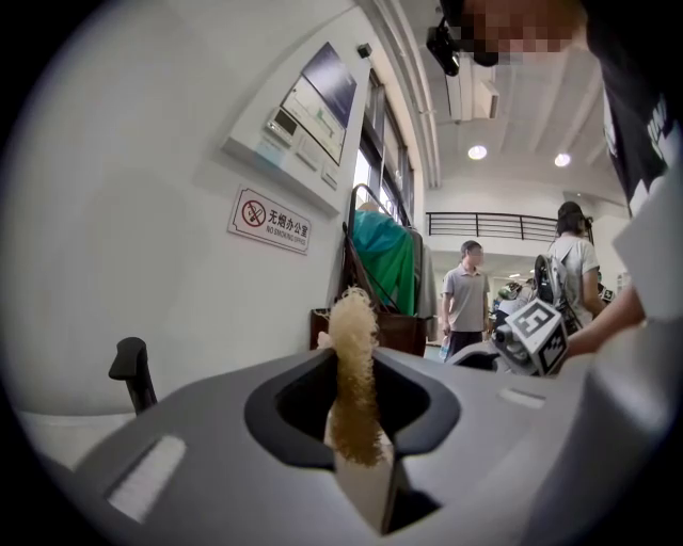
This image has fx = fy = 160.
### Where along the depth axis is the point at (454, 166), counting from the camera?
around 436.4cm

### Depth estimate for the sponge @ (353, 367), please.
around 9.0cm

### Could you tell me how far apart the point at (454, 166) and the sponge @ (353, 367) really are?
around 687.0cm

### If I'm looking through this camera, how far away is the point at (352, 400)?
around 8.8cm

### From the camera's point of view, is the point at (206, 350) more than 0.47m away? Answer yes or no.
no

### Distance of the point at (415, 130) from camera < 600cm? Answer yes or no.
yes

